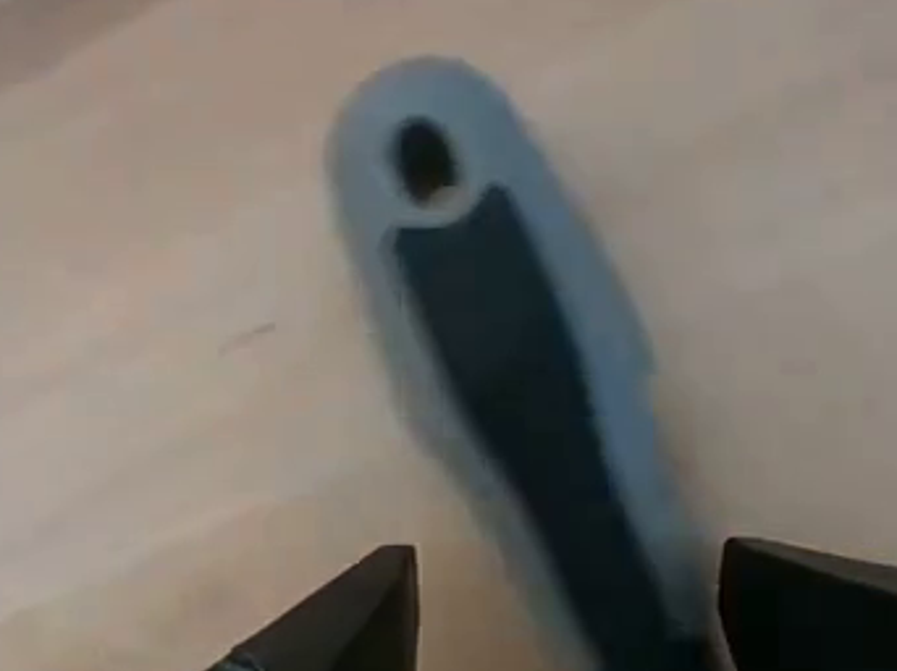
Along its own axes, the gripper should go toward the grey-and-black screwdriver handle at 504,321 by 0.009 m left and 0.035 m up.
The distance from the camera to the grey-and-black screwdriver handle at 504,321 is 0.092 m.
